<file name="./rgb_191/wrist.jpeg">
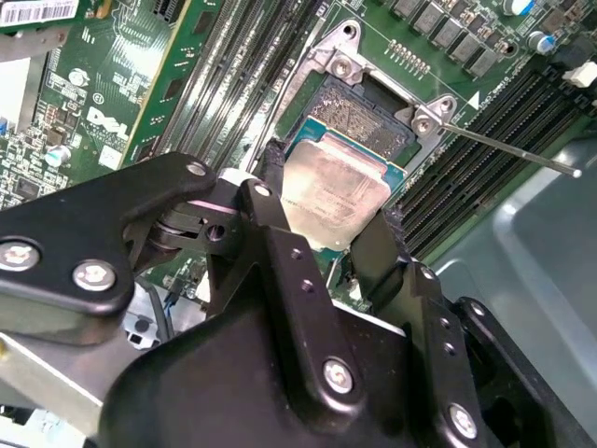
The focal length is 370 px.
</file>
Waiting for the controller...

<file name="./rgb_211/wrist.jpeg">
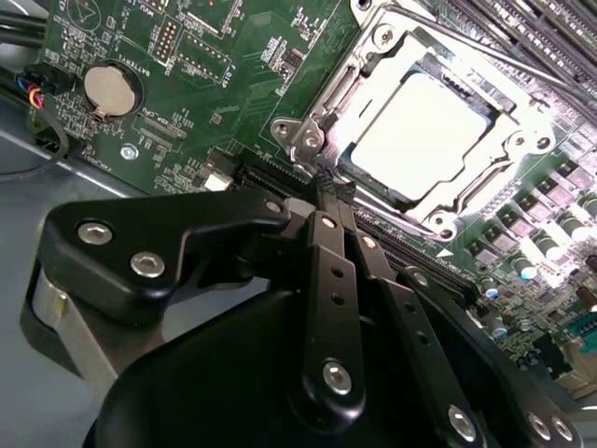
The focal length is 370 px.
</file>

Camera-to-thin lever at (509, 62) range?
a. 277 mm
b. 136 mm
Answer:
b
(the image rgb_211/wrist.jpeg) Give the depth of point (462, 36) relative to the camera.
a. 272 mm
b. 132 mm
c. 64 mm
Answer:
b
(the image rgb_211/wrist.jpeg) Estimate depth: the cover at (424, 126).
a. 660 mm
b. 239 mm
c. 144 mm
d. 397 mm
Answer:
c
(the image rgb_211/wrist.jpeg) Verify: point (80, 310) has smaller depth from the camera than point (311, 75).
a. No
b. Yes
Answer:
b
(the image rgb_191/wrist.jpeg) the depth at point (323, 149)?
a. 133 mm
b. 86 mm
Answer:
a
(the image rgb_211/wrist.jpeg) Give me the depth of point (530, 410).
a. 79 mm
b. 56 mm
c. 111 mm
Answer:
a
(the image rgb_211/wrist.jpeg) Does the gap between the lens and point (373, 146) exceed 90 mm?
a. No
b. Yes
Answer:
b
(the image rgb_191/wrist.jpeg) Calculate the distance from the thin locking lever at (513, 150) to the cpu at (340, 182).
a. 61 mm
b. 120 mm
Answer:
a
